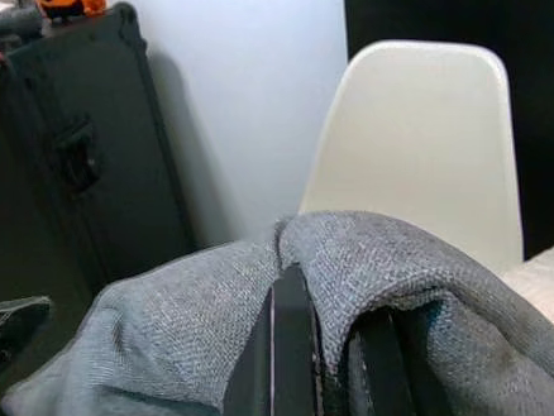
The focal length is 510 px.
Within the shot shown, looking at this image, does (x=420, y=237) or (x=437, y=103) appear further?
(x=437, y=103)

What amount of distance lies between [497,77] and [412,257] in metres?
0.58

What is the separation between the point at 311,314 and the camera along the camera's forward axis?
0.09m

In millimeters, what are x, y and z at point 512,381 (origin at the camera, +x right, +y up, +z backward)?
(42, -31, -90)

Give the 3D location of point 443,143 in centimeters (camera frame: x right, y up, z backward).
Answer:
(21.5, 8.3, -65.9)

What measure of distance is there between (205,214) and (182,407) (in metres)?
1.02

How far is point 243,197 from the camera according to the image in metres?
1.06

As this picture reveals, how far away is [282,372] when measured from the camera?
0.240 feet

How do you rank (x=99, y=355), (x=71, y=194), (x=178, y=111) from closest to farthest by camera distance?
(x=99, y=355)
(x=71, y=194)
(x=178, y=111)

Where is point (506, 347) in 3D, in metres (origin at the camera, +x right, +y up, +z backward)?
(0.043, -0.026, -0.094)

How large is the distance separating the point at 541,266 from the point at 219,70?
622 mm

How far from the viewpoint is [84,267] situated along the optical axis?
0.74 meters

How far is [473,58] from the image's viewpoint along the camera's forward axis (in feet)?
2.03

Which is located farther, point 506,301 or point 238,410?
point 506,301

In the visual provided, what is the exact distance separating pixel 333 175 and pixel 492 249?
0.26m

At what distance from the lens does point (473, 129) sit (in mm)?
628

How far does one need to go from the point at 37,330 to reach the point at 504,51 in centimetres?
62.7

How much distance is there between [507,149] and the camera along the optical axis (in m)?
0.60

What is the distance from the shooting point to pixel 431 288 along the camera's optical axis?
88mm

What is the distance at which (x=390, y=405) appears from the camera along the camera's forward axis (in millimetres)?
69

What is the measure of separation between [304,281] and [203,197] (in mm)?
1017

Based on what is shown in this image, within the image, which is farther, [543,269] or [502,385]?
[543,269]

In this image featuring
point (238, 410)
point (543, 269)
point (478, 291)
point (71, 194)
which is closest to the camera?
point (238, 410)
